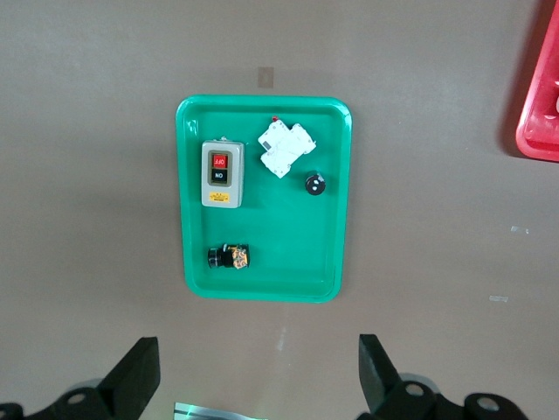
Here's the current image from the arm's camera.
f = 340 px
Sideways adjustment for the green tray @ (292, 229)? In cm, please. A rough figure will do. 3 centimeters to the right
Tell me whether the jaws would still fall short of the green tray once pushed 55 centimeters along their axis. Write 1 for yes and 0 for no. 0
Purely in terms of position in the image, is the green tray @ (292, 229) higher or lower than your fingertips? higher
